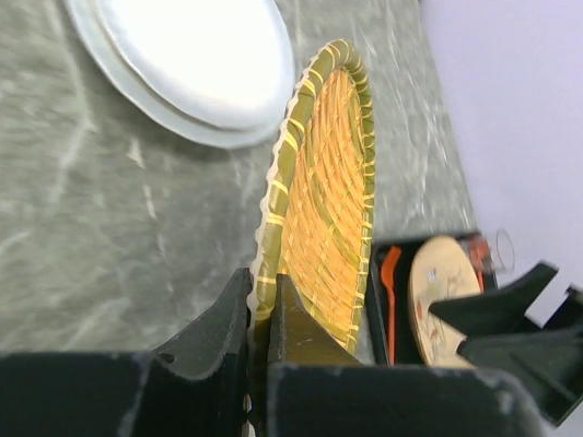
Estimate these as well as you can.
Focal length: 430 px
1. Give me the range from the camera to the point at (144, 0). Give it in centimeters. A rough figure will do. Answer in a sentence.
The distance from the camera to the point at (144, 0) is 34 cm.
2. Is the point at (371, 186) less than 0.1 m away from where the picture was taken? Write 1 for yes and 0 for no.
0
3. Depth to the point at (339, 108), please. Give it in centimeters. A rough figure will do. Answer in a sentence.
From the lens, the point at (339, 108) is about 19 cm away.
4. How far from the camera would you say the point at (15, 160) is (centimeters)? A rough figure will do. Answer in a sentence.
The distance from the camera to the point at (15, 160) is 27 cm.
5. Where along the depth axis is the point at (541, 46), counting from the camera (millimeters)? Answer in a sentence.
The point at (541, 46) lies at roughly 692 mm from the camera.
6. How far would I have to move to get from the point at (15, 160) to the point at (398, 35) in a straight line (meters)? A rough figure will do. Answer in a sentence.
The segment joining the point at (15, 160) and the point at (398, 35) has a length of 0.60 m.
